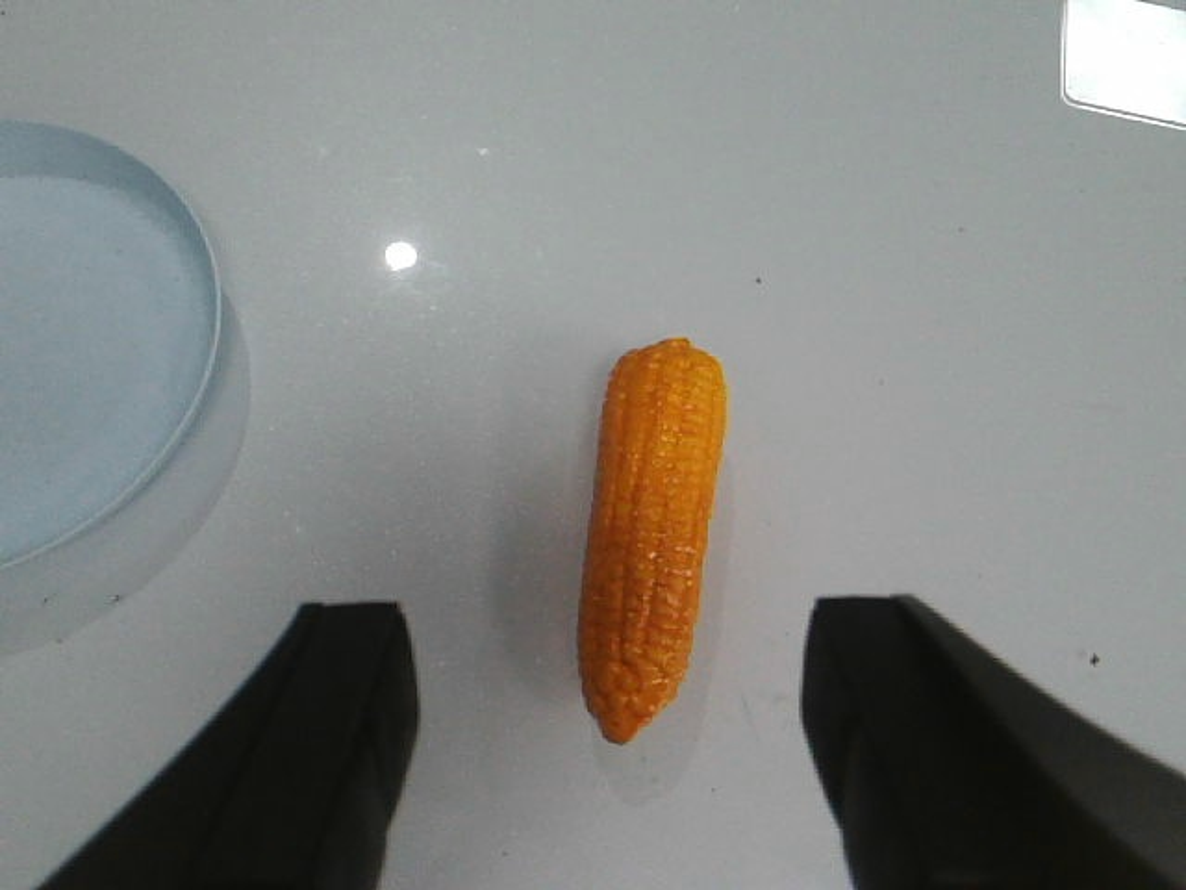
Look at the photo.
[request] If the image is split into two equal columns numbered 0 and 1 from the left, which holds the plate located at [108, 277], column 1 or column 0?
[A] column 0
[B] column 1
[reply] A
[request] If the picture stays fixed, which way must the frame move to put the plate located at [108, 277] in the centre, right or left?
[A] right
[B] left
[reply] B
